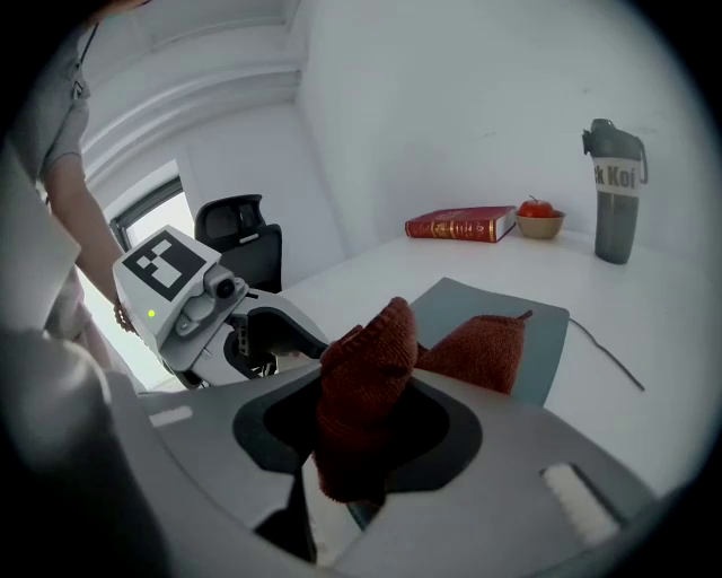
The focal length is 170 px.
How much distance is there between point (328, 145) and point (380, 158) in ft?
1.808

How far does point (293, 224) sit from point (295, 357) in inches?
53.91

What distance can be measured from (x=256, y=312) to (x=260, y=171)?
1.509 m

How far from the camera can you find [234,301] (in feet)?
0.459

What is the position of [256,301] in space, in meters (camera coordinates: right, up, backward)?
(-0.109, -0.019, -0.160)

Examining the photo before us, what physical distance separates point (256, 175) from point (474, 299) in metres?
1.606

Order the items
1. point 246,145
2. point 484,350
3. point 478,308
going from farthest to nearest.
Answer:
point 246,145 > point 478,308 > point 484,350

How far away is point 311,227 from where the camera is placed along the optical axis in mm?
1390

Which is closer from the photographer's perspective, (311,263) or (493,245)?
(493,245)

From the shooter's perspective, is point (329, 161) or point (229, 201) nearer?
point (229, 201)

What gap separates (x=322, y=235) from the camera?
1.444m

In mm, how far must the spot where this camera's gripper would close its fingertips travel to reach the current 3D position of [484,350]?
85

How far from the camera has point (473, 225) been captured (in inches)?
12.73

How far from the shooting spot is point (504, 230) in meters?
0.314

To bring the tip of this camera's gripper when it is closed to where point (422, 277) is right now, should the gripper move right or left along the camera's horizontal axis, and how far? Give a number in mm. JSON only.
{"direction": "right", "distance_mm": 109}

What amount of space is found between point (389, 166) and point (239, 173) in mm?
1210

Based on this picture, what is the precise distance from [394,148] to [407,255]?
51.8cm

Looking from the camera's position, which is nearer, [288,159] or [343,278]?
[343,278]

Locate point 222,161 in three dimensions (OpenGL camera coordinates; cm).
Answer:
(-109.9, 96.6, -94.5)

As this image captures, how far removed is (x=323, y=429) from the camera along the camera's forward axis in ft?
0.235

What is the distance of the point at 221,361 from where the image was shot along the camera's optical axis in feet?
0.341

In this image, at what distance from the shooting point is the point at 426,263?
320 mm

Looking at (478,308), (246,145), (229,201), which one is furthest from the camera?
(246,145)

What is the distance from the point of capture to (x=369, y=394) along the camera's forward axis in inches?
2.60

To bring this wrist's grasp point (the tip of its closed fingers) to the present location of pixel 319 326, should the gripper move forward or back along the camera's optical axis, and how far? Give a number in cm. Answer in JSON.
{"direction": "forward", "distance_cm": 13.6}

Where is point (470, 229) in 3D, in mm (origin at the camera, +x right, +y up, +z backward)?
(243, 121, -332)

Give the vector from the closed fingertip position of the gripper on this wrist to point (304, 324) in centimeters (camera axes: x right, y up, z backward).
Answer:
(-5.3, 1.1, -6.3)
